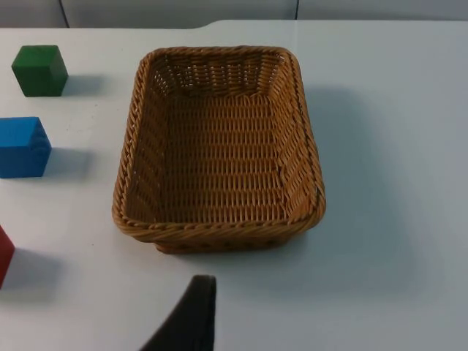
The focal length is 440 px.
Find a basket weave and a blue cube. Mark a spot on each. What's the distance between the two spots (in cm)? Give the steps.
Basket weave: pixel (220, 175), depth ~ 51.5 cm
Blue cube: pixel (25, 144), depth ~ 48.7 cm
Difference in the image plane ~ 21.3 cm
Depth difference = 51.5 - 48.7 = 2.8 cm
Total distance = sqrt(difference in the image plane**2 + depth difference**2) = sqrt(21.3**2 + 2.8**2) = 21.5 cm
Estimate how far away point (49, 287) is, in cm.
43.0
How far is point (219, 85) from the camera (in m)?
0.604
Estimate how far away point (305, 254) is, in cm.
45.0
